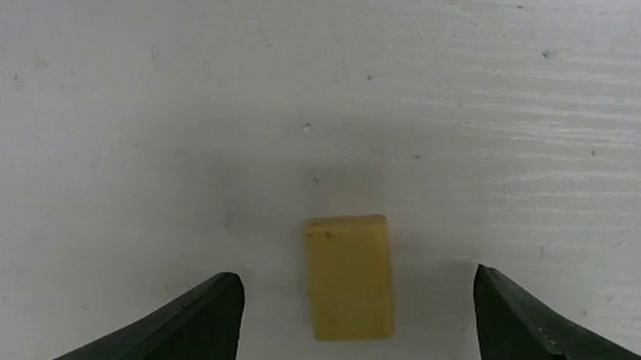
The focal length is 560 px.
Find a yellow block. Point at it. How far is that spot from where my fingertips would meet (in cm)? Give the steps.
Where the fingertips would meet: pixel (357, 281), depth ≈ 14.9 cm
Yellow block: pixel (350, 277), depth ≈ 14.8 cm
Forward = object depth - fingertip depth = 14.8 - 14.9 = -0.1 cm
Right of the fingertips ≈ -0.2 cm
Down from the fingertips ≈ -0.1 cm
Straight-line distance = √(forward² + right² + down²) = √((-0.1)² + (-0.2)² + (-0.1)²) = 0.2 cm
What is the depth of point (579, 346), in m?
0.090
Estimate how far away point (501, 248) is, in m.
0.153
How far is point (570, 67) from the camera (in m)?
0.140
